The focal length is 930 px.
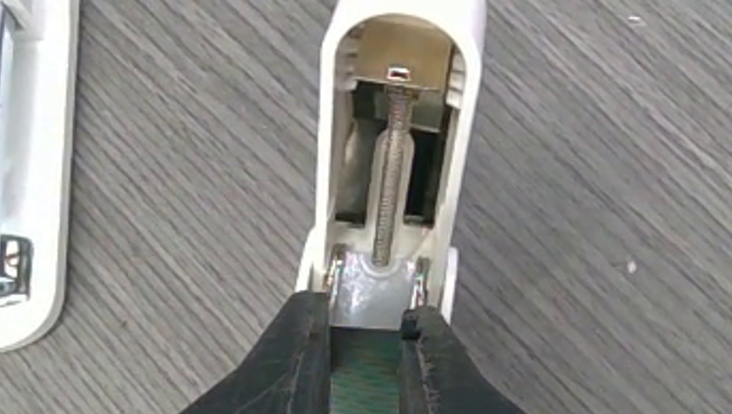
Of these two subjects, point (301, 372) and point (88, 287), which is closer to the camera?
point (301, 372)

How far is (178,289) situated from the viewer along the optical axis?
0.18 m

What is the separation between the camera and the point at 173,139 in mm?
192

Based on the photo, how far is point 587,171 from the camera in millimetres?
189

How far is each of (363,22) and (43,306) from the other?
90 millimetres

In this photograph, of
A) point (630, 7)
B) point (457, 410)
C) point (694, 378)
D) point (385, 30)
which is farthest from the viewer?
point (630, 7)

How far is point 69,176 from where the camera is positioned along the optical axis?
0.622 ft

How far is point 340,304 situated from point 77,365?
6.5cm

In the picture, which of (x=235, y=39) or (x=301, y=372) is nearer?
(x=301, y=372)

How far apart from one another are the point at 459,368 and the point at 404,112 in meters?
0.04

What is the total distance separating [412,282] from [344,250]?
0.01 meters

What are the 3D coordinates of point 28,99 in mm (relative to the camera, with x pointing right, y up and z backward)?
(-66, 21, -182)

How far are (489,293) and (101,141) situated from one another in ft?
0.28

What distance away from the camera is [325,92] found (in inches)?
5.04

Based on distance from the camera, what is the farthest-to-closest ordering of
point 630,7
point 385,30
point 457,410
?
point 630,7 → point 385,30 → point 457,410

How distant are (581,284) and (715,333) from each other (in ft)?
0.09

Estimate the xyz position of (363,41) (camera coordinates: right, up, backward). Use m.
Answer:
(0.000, 0.023, -0.128)

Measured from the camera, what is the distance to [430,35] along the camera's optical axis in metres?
0.13

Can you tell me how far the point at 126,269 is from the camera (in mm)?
185

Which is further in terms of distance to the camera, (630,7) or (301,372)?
(630,7)

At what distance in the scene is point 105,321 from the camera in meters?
0.18

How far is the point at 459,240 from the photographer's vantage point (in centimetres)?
18.6

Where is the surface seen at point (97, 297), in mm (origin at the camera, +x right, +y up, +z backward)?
(-53, -18, -184)
